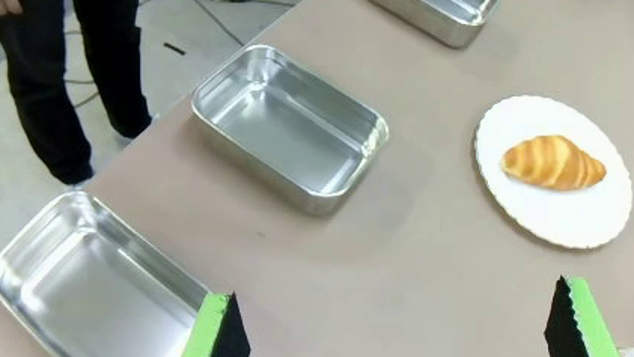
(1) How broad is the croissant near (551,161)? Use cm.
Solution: About 6.6 cm, judging by the image.
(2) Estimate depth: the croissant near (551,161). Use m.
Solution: 0.611 m from the camera.
